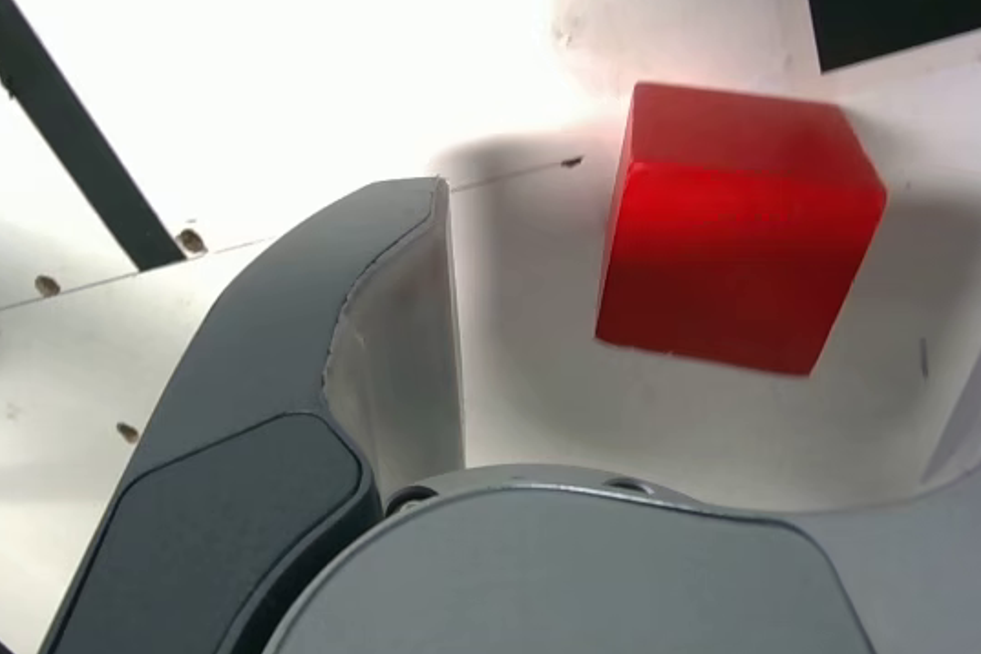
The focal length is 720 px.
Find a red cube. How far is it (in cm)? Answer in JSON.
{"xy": [738, 251], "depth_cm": 11.7}
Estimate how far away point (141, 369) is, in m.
0.24
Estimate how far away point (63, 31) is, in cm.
17.7
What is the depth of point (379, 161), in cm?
17.5
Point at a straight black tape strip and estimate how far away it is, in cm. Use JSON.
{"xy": [24, 68], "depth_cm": 18.7}
